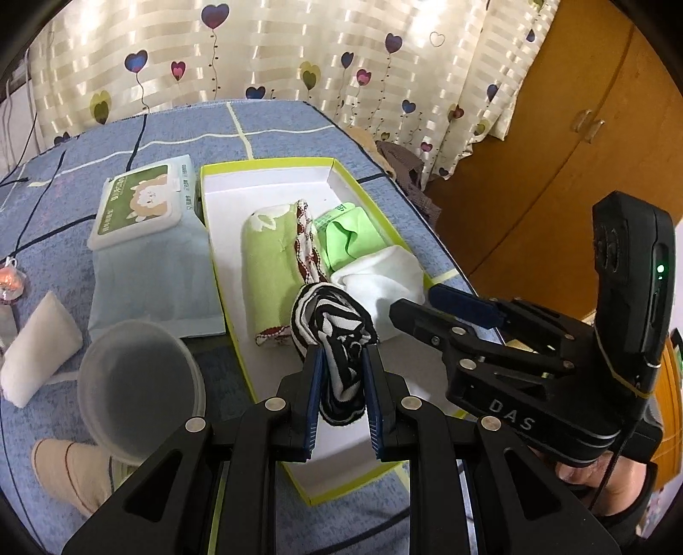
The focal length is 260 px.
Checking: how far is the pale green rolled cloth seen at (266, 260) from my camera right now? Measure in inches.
6.9

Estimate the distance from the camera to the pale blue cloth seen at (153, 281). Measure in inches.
4.6

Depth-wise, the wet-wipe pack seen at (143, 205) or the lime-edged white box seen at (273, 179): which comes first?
wet-wipe pack

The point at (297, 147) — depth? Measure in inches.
13.0

